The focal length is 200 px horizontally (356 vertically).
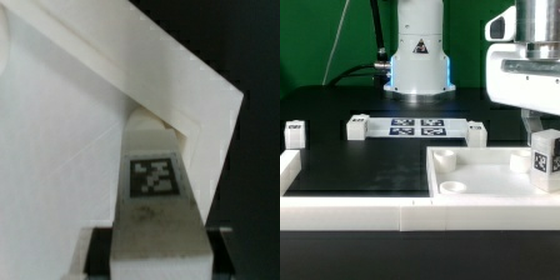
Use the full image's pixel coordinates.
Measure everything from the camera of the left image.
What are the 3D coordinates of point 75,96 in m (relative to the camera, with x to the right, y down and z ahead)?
(-0.047, -0.016, 0.140)

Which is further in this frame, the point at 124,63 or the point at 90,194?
the point at 90,194

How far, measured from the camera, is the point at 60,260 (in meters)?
0.162

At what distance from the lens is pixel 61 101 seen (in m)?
0.140

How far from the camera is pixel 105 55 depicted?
0.111 m

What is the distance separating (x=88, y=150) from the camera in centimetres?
14.7

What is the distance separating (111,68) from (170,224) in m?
0.069

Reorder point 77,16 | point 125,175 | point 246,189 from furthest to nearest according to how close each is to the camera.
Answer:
1. point 246,189
2. point 77,16
3. point 125,175

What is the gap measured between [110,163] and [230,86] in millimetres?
88

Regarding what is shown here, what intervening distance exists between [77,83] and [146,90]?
2.11 inches

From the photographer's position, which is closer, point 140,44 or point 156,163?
point 156,163

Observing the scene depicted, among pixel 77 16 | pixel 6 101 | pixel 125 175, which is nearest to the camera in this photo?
pixel 125 175

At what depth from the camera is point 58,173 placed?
5.86 inches

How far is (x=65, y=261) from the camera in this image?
162mm

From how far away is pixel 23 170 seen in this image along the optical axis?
14.7 cm

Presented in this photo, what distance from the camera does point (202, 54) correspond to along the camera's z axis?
0.468ft

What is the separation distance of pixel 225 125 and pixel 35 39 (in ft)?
0.418

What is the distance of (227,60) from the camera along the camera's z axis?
0.475 ft

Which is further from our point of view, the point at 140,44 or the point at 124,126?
the point at 124,126

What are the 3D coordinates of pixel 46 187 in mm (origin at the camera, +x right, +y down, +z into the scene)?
(-72, 21, 150)

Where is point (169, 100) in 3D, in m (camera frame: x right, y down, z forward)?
(0.016, -0.013, 0.118)

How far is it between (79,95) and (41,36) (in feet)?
0.103

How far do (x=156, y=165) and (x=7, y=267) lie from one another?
0.491ft
